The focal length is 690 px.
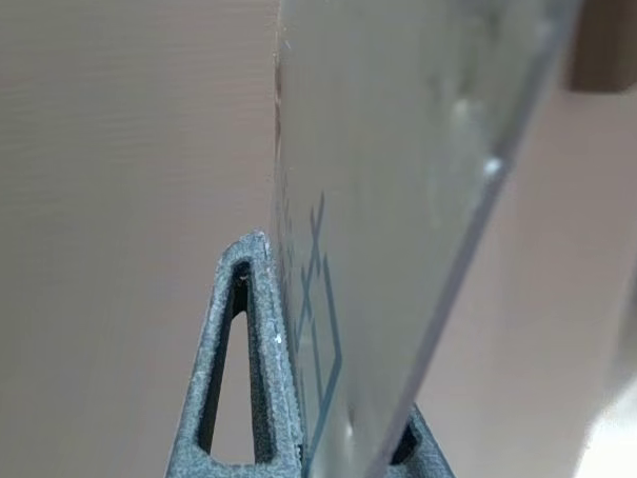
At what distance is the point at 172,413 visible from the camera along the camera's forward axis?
0.25 meters

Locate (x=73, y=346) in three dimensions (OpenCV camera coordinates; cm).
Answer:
(-7.7, 3.4, 20.8)

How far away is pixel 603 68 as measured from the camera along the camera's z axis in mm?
275

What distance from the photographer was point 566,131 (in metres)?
0.31

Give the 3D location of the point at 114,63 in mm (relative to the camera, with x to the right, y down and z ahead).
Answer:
(-53, -46, 177)

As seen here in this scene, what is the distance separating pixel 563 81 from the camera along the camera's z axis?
287mm

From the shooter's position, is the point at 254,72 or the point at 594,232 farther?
the point at 594,232

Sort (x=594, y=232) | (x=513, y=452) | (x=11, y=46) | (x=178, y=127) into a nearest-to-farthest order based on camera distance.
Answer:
(x=11, y=46)
(x=178, y=127)
(x=594, y=232)
(x=513, y=452)

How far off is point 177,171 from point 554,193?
193 mm

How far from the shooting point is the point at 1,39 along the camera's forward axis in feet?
0.51

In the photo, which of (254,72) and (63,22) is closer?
(63,22)

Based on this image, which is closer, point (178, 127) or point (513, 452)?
point (178, 127)

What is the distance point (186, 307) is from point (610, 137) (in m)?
0.21

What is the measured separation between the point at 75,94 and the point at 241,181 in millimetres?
65

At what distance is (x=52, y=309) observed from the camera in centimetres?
19.7

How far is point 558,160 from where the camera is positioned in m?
0.32

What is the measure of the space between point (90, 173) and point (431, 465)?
13.0 centimetres

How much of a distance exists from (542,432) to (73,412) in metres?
0.37

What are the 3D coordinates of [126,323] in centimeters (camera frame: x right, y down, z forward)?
(-6.3, 2.8, 21.8)

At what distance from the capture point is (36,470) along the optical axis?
220 millimetres

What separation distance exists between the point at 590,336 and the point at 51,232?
361 mm

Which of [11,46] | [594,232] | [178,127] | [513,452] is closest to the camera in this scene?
[11,46]

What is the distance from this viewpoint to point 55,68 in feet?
0.55
